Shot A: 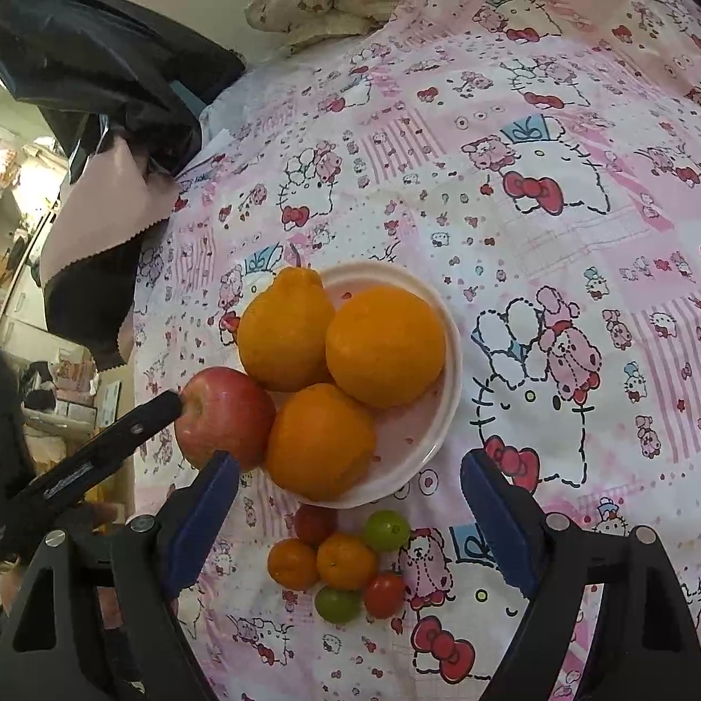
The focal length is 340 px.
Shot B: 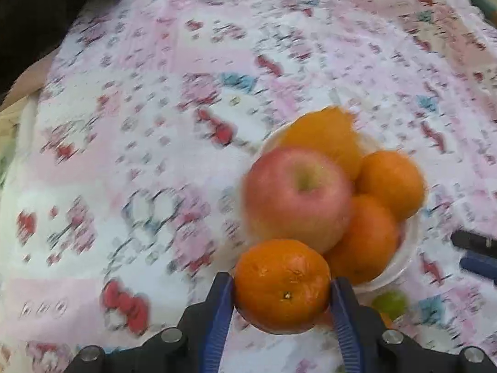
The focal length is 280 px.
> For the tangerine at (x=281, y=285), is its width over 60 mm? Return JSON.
{"value": false}
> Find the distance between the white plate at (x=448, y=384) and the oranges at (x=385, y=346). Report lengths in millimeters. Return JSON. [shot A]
{"value_mm": 54}
